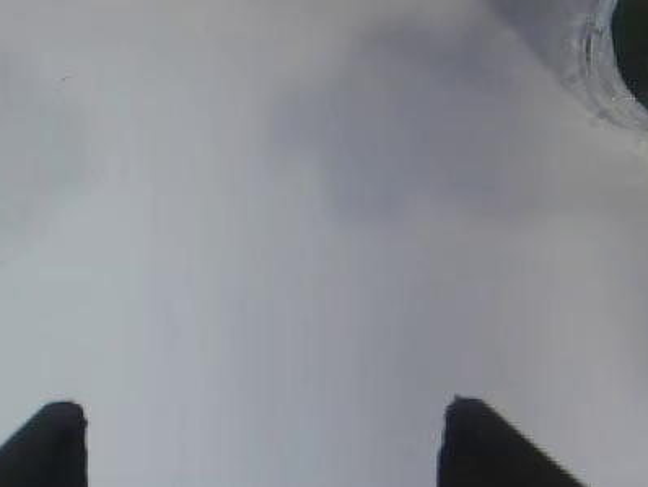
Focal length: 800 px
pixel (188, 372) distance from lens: 26.5 centimeters.
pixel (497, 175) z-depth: 28.2 centimeters.
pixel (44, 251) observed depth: 25.7 centimeters.
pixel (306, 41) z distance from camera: 27.1 centimeters.
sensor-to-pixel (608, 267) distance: 28.8 centimeters.
